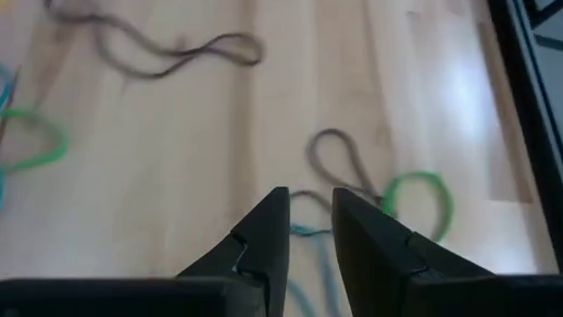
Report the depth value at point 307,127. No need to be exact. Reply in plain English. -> 0.23 m, roughly.
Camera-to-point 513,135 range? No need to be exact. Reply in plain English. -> Depth: 0.29 m.
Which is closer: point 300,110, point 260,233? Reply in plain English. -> Point 260,233 is nearer.
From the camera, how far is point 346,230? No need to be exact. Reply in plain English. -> Its depth is about 0.09 m.
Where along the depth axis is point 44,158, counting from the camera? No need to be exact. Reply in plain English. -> It's roughly 0.18 m from the lens.
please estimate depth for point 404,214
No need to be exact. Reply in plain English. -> 0.23 m, roughly.
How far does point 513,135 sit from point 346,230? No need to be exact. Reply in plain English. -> Around 0.27 m, point to point.
